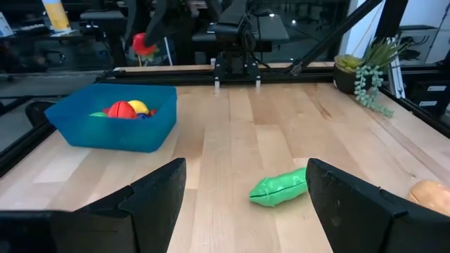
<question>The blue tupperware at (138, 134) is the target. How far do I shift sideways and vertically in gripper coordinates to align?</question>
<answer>left: 14.7 cm; down: 7.1 cm</answer>
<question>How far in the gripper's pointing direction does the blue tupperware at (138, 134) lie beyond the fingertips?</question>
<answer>approximately 22.6 cm</answer>
